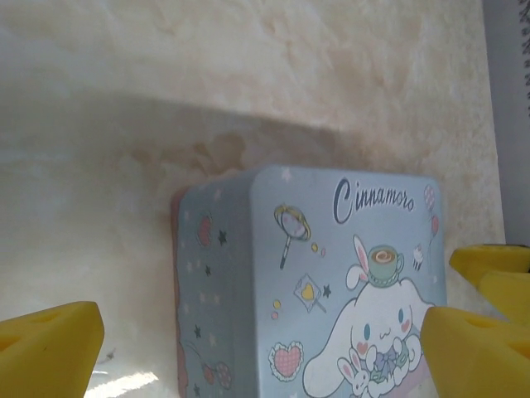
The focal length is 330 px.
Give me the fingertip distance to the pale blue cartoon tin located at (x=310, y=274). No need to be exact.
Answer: ~51 mm.
